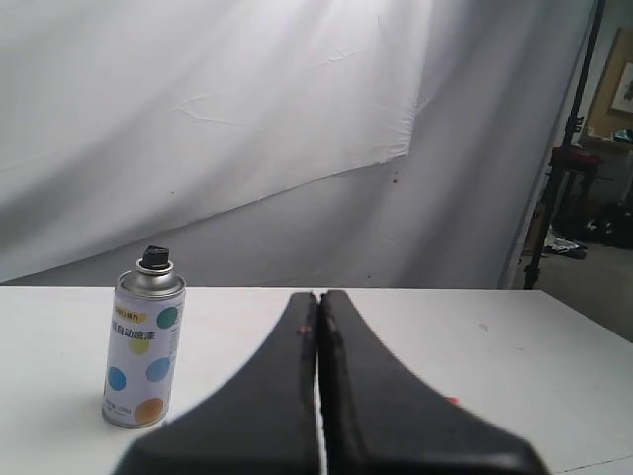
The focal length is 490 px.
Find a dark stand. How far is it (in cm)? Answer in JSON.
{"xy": [560, 163], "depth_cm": 130.4}
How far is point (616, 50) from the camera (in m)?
5.487
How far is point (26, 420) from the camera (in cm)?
42.6
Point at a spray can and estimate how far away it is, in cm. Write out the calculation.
Location: (145, 341)
Edges: (133, 427), (155, 246)
Size in pixels = √((155 − 133)² + (427 − 246)²) = 182 px
Actual size ≈ 16.4 cm
Depth = focal length × actual size / size in pixels = 490 × 16.4 / 182 = 44.2 cm
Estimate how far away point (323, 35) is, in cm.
93.6
